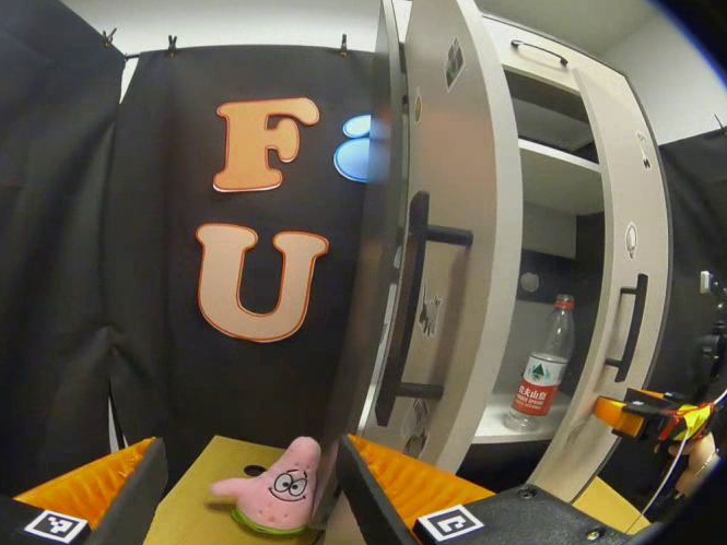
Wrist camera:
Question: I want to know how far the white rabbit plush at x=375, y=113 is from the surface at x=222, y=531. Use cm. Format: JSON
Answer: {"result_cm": null}

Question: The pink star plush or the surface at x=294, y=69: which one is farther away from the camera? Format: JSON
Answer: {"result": "surface at x=294, y=69"}

